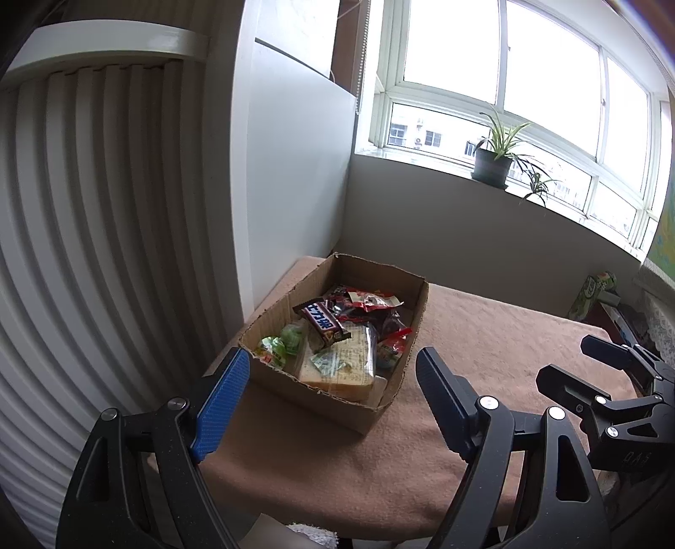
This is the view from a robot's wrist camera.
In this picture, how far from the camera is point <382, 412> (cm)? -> about 21.3 centimetres
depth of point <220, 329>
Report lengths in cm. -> about 39.7 centimetres
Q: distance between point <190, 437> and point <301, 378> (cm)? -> about 19.8 centimetres
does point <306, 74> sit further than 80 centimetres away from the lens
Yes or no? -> no
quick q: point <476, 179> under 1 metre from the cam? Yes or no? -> yes
